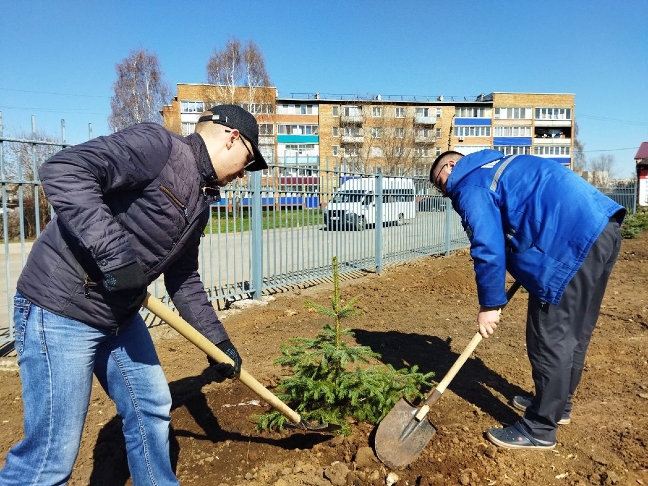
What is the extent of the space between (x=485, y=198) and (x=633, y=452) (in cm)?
175

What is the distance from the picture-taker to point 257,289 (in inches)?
253

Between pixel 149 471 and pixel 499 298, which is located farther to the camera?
pixel 499 298

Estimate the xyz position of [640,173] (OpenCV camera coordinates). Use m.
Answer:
(16.98, -3.74, 23.97)

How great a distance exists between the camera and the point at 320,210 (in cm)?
731

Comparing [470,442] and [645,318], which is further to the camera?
[645,318]

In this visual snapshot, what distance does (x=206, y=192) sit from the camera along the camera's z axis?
1992 millimetres

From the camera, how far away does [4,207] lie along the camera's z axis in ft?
13.0

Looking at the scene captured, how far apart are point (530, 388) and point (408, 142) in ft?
117

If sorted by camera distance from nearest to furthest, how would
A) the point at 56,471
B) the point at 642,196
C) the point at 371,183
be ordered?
the point at 56,471
the point at 371,183
the point at 642,196

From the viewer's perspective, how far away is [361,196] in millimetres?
8469

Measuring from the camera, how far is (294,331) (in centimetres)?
515

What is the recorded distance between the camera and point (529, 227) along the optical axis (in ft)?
8.42

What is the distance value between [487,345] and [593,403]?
1.40 m

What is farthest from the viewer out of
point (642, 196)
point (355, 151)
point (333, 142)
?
point (333, 142)

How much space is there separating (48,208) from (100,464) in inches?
162

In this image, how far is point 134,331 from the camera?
2016mm

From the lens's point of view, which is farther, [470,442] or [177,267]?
[470,442]

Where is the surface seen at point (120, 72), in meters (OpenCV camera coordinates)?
(-14.22, -11.89, 31.14)

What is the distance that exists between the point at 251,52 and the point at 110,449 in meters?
31.8

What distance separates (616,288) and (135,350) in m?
7.84

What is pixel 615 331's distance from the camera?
16.5ft

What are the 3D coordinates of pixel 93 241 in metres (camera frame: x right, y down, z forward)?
(-0.76, -0.01, 1.47)
